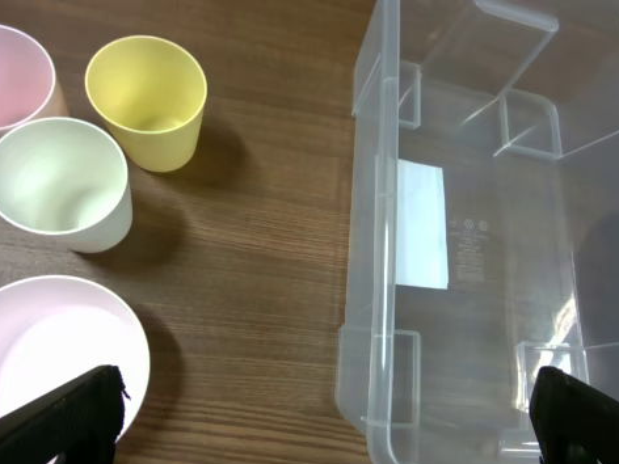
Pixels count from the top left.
> How far are the pincers' tips from the yellow plastic cup? No need to be exact.
31 centimeters
